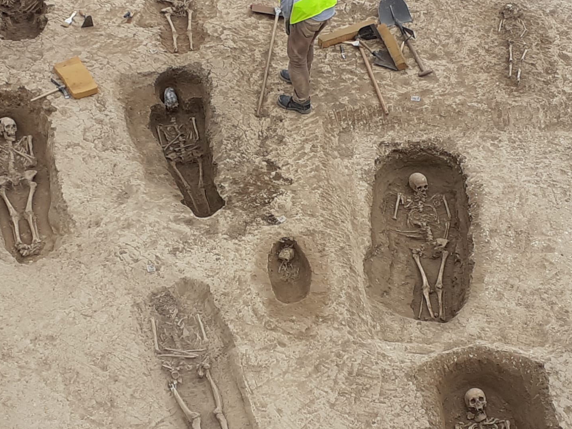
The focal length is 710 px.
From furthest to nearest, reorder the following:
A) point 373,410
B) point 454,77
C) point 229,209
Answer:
point 454,77, point 229,209, point 373,410

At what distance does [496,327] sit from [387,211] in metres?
1.98

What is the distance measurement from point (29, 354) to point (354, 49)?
5.65m

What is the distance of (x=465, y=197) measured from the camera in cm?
803

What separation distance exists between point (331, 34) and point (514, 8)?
8.81 feet

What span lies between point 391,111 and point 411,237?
1683 millimetres

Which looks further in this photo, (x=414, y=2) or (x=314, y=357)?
(x=414, y=2)

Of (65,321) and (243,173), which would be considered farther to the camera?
(243,173)

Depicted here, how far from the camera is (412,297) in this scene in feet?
24.8

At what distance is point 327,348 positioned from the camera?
6516 millimetres

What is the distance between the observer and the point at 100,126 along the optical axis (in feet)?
27.0

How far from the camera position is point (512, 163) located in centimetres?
821

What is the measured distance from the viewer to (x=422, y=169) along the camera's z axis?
28.3 ft

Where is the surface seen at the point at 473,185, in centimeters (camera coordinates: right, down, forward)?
(210, -32, 800)

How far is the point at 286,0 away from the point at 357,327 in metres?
3.55

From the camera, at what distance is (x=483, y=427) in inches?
256

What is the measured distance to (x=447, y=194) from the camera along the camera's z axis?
8.36 m

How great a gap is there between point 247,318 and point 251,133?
8.41 ft

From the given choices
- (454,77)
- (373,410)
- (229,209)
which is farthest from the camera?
(454,77)

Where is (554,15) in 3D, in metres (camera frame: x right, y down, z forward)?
(3.72, -2.77, 9.95)

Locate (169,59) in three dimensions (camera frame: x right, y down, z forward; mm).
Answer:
(-1518, -2010, 9093)

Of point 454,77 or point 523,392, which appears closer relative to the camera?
point 523,392

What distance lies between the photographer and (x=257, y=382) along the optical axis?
6304 mm
